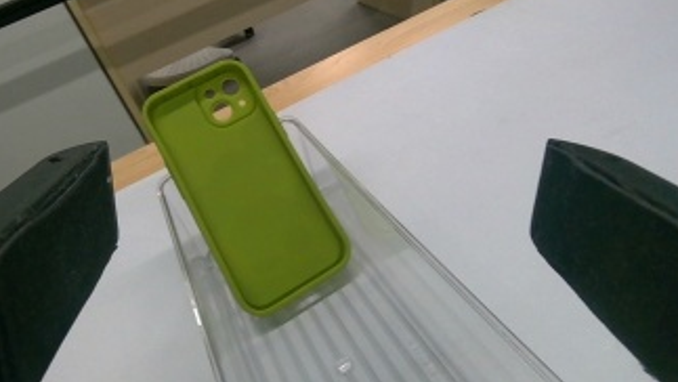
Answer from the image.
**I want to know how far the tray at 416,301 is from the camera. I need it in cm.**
Roughly 25.2 cm from the viewpoint.

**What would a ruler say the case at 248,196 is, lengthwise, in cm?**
About 15.5 cm.

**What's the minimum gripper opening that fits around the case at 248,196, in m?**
0.075 m wide.

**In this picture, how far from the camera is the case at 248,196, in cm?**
28.6 cm, roughly.

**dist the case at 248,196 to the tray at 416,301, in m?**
Roughly 0.114 m.

